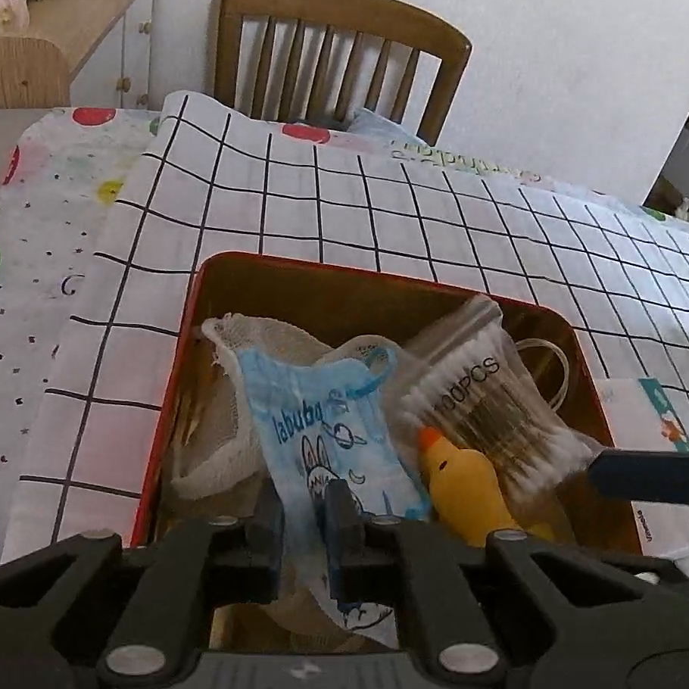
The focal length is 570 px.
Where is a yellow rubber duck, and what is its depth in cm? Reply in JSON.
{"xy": [465, 482], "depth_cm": 20.6}
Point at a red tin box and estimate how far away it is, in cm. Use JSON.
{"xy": [370, 276], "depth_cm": 25.6}
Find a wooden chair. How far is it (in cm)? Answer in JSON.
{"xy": [340, 58], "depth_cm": 97.9}
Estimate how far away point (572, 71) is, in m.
1.042
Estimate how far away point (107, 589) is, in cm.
8.1
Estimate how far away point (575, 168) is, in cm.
123.4
